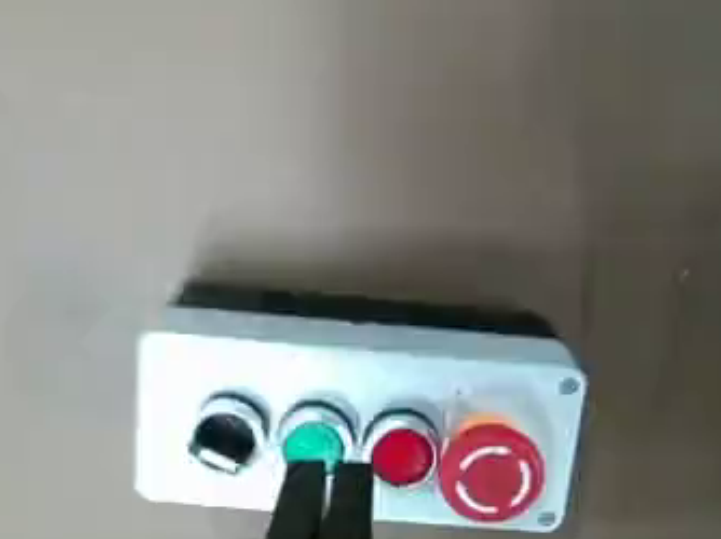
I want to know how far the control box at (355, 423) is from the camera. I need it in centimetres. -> 32.3 cm
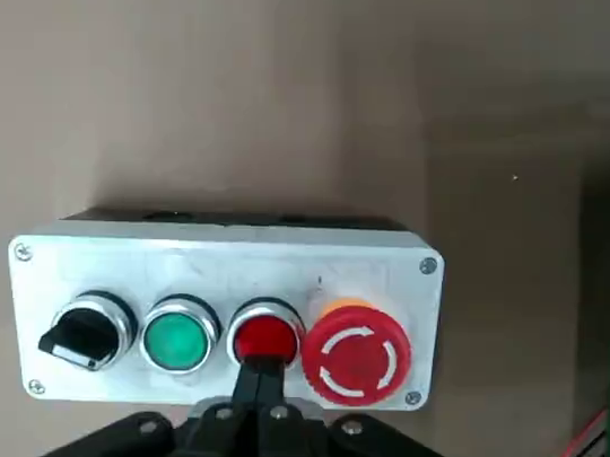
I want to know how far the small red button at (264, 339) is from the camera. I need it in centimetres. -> 16.2 cm
